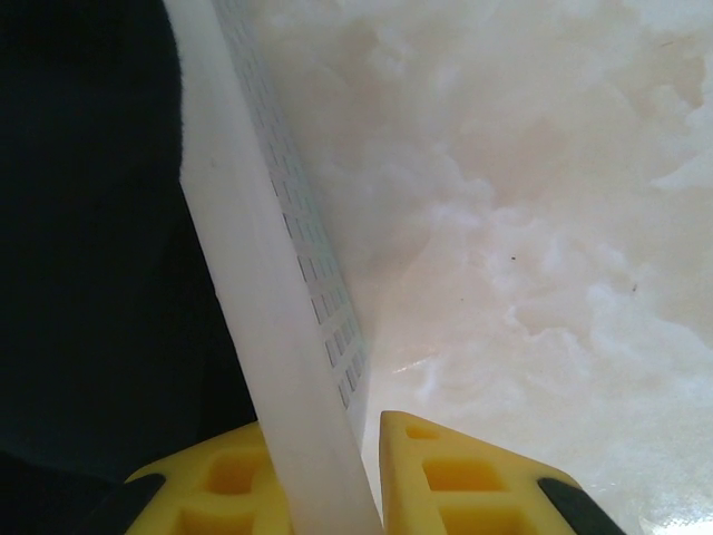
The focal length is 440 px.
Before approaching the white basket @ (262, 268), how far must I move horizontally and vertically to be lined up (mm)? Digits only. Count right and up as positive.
[-13, 45]
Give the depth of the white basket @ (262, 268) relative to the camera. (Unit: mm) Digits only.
63
